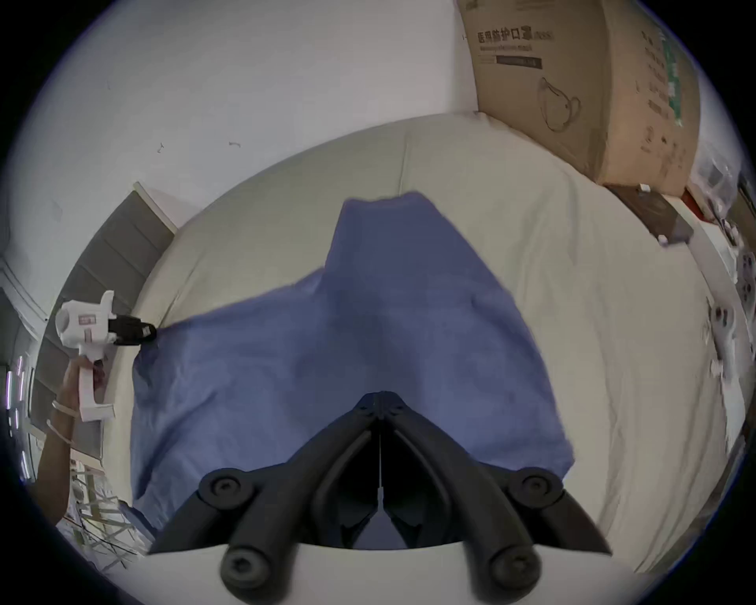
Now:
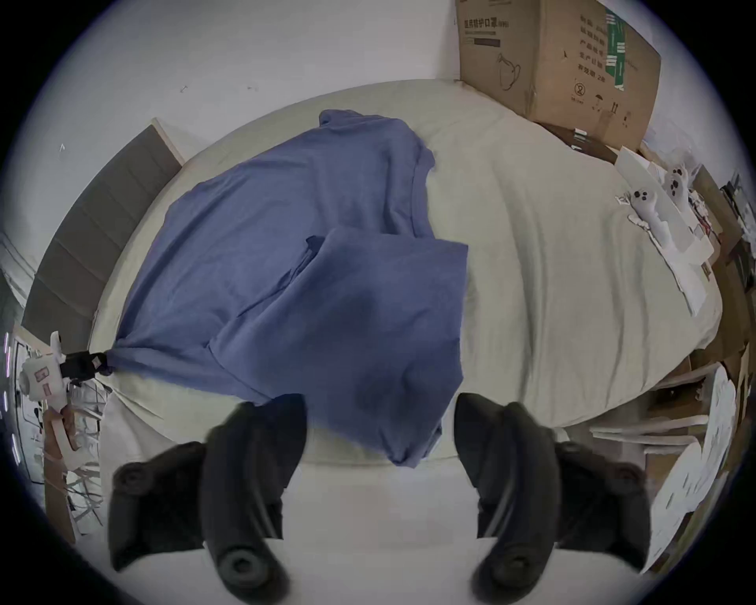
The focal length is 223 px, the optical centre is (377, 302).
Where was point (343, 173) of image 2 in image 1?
hidden
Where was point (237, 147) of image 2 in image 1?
[217, 238]
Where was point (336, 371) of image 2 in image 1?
out of view
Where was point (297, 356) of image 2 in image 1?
out of view
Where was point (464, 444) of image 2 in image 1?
on the gripper
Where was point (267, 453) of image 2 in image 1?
on the gripper
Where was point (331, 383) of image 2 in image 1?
out of view
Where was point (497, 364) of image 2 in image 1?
out of view
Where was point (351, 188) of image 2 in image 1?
hidden
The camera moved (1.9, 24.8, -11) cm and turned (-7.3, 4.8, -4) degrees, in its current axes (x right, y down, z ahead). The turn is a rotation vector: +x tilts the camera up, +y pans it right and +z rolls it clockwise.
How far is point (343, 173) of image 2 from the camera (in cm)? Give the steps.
Same point in image 1: hidden, so can't triangulate
Estimated depth ≈ 28.5 cm
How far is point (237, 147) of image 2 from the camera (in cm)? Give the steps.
Same point in image 1: (217, 238)
Lens distortion: too large to triangulate
Estimated depth ≈ 51.0 cm
